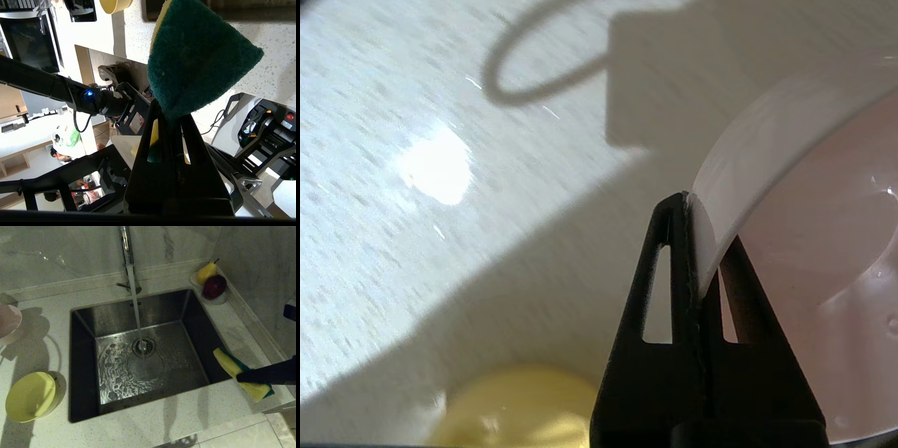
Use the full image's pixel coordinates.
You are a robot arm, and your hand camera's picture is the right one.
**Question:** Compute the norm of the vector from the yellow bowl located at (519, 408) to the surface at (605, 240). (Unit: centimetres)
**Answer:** approximately 10.7 cm

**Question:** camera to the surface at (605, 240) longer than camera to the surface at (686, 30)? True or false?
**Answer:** true

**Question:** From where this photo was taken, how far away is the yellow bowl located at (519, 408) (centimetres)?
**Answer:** approximately 25.0 cm

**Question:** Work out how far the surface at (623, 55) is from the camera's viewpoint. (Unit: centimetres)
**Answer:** approximately 20.1 cm

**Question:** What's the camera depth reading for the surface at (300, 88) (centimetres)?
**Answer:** approximately 20.3 cm

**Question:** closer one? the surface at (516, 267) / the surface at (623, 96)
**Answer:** the surface at (623, 96)

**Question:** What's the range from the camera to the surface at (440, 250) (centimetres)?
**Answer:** approximately 23.6 cm

